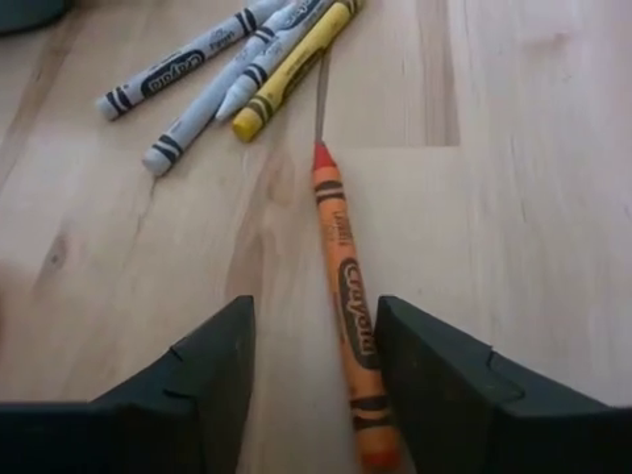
Q1. To line the yellow crayon at pixel column 257, row 112 up vertically with the orange wax crayon at pixel column 377, row 440 in the picture, must the yellow crayon at pixel column 257, row 112 slide to the right?
A1. yes

Q2. In standard pixel coordinates, does the orange wax crayon at pixel column 377, row 440 have a smaller x-coordinate than the yellow crayon at pixel column 257, row 112?
A2. no

Q3. With fake shallow focus locked on the nearest part of the scene, which of the orange wax crayon at pixel column 377, row 440 or the yellow crayon at pixel column 257, row 112 would look crisper?
A3. the orange wax crayon

Q4. In a depth map from this camera where larger values mean farther, would the orange wax crayon at pixel column 377, row 440 have a smaller value than the yellow crayon at pixel column 257, row 112?
A4. yes

